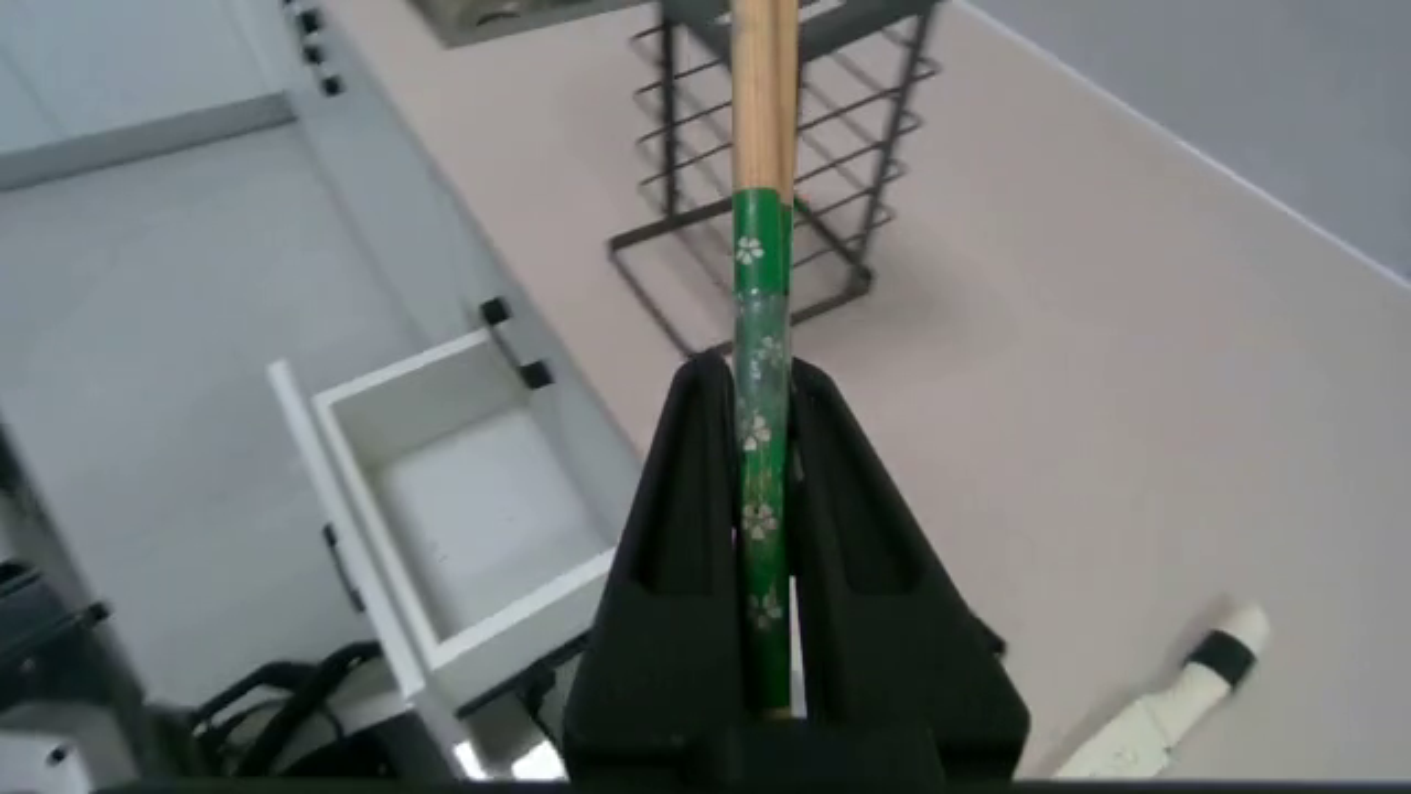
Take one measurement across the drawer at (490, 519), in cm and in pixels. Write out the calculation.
True size ≈ 33.8 cm
Endpoints: (427, 352), (542, 653)
Size in the image = √((542 − 427)² + (653 − 352)²) = 322 px
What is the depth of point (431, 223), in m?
0.763
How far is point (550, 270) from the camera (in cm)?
48.9
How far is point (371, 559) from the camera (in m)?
0.624
